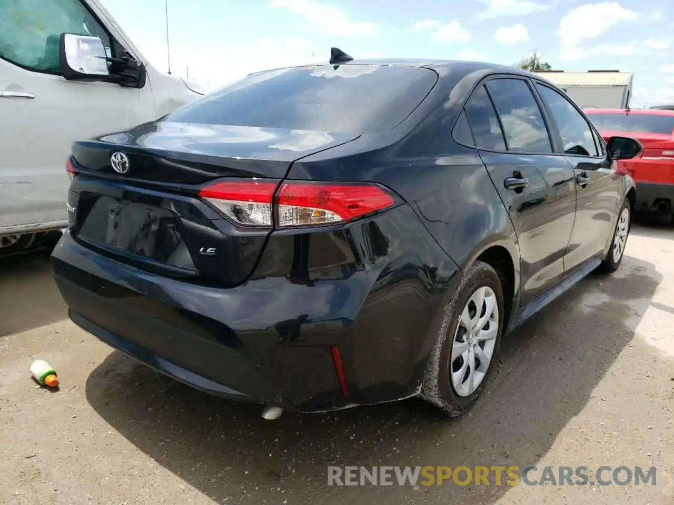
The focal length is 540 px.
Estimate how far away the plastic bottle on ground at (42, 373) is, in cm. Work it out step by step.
Opposite edges: (32, 362), (57, 387)
Physical span ≈ 17.5 cm
Span in the image = √((57 − 32)² + (387 − 362)²) = 35 px
Depth = focal length × physical span / span in the image = 540 × 17.5 / 35 = 270.0 cm
